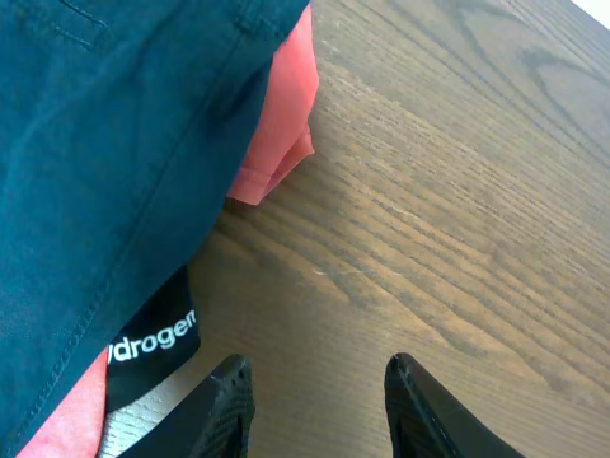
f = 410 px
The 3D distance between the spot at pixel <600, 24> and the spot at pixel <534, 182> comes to 8 inches.
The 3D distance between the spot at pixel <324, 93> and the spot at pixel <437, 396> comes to 9 inches.
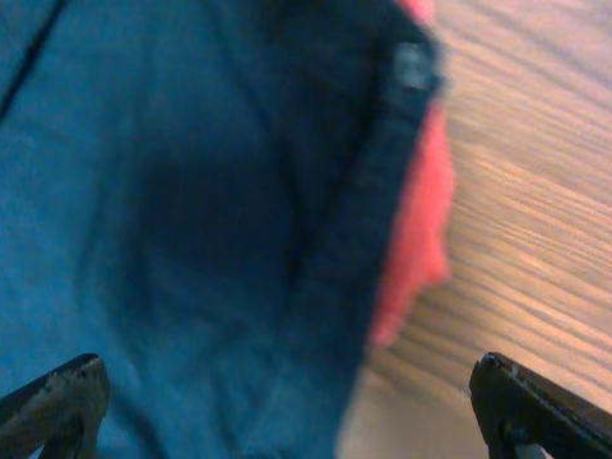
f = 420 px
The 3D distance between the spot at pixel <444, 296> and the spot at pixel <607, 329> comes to 4 inches.
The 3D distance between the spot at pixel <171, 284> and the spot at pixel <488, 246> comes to 7 inches.
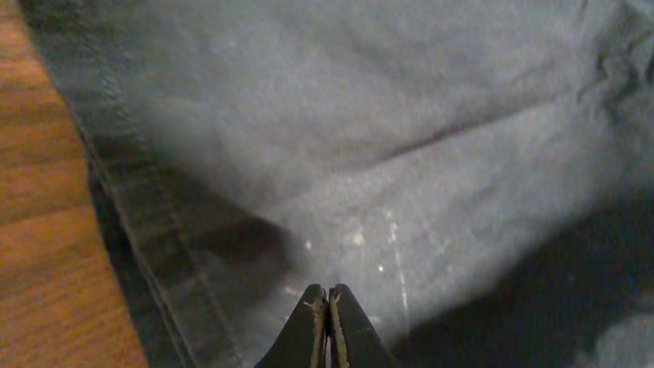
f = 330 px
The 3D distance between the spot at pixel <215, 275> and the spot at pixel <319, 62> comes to 4 inches.
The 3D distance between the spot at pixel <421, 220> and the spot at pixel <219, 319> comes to 4 inches.
